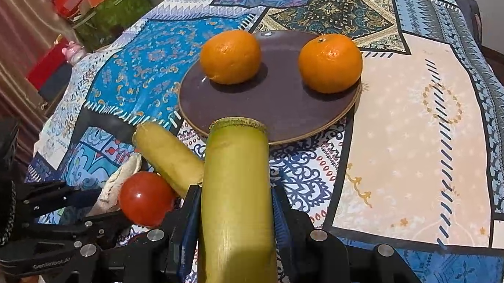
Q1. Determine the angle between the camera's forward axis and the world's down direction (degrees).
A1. 34 deg

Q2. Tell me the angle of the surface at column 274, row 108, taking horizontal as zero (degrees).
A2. 6 deg

